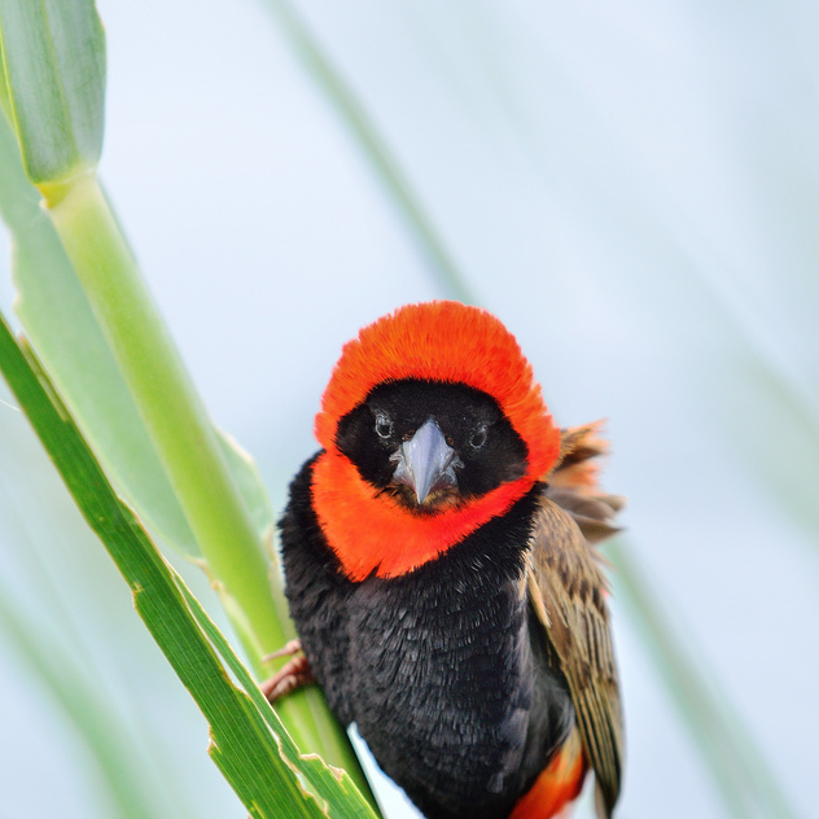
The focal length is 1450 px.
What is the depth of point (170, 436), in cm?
18.1
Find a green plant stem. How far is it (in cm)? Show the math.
Location: (189, 449)
Edge pixels: (71, 180), (368, 796)
Apparent size = √((368 - 71)² + (796 - 180)²) = 684 px
Actual size ≈ 8.6 cm
Depth = focal length · actual size / apparent size = 1450 · 8.6 / 684 = 18.2 cm
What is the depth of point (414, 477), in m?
0.234
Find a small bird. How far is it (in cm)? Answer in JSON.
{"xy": [454, 592], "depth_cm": 23.6}
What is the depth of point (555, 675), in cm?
26.2
